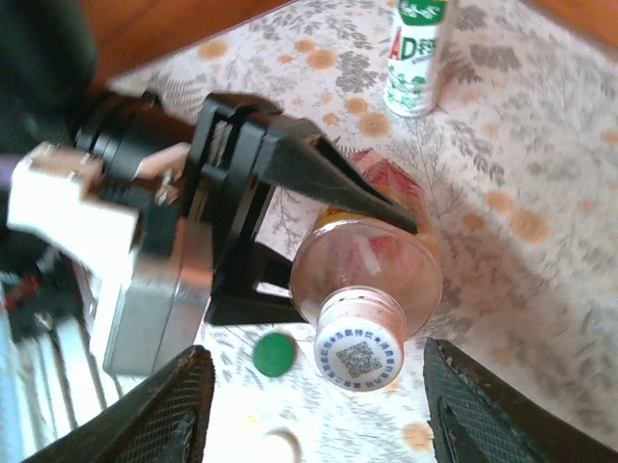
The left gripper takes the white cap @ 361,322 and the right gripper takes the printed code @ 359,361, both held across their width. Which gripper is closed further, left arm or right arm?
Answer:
Right arm.
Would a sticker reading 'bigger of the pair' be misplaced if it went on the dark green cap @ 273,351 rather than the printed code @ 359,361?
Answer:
No.
